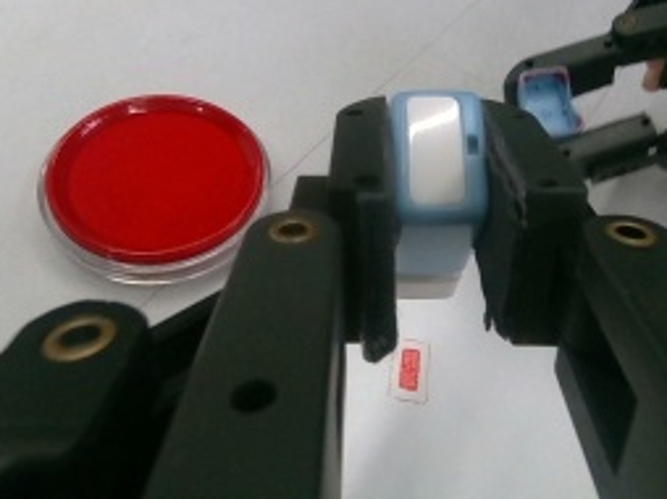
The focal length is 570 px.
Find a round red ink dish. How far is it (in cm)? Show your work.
Location: (153, 182)
Endpoints: (40, 189), (266, 189)
Apparent span = 266 - 40 = 226 px
Actual span ≈ 7.5 cm
Distance = focal length * actual span / apparent span = 570 * 7.5 / 226 = 18.9 cm
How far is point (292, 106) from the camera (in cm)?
25.9
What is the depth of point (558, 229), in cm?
8.6
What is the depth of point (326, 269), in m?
0.07
